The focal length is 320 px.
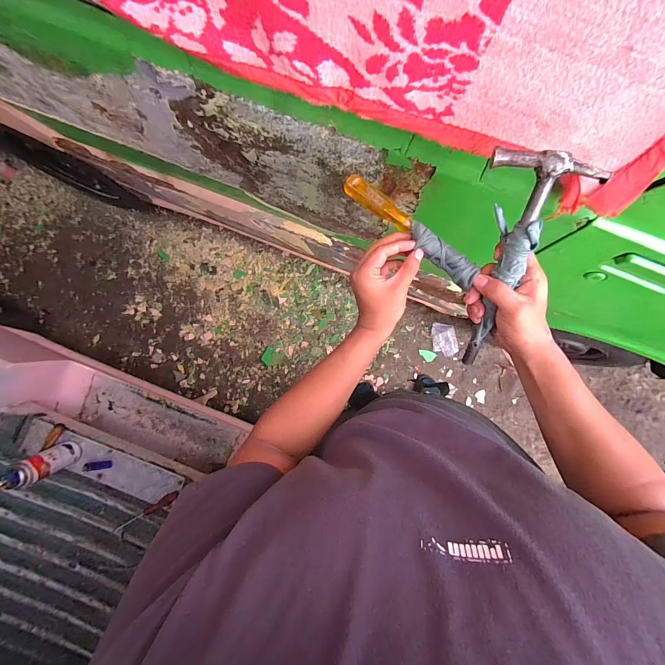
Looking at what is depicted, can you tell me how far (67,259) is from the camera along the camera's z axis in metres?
1.448

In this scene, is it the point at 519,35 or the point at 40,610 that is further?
the point at 40,610

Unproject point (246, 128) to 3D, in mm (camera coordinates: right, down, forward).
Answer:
(-137, -326, 512)

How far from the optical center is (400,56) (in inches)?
12.68

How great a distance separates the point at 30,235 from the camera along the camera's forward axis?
1481mm

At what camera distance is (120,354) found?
1471mm

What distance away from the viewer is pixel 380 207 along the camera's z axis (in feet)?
1.337

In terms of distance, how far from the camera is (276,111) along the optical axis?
45.1 centimetres

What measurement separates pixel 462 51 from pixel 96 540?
1.305 m

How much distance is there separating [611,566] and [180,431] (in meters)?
1.177

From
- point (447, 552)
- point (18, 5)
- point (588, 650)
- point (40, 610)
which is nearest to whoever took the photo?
point (588, 650)

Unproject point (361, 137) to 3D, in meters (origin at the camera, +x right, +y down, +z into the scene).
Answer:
(0.040, -0.269, 0.443)

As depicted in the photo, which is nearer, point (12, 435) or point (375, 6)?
point (375, 6)

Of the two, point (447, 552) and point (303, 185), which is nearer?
point (447, 552)

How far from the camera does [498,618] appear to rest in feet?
0.554

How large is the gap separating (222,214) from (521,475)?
39.13 inches

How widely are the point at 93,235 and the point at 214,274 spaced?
1.953 ft

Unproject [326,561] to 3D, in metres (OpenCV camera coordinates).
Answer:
(-0.003, 0.142, 0.199)

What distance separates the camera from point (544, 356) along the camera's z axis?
1.192ft

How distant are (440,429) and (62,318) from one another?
1738 millimetres

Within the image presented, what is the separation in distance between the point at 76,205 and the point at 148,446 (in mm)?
1162

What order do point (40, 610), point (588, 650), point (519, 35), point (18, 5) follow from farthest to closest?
point (40, 610)
point (18, 5)
point (519, 35)
point (588, 650)

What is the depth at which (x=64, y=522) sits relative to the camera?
908 mm
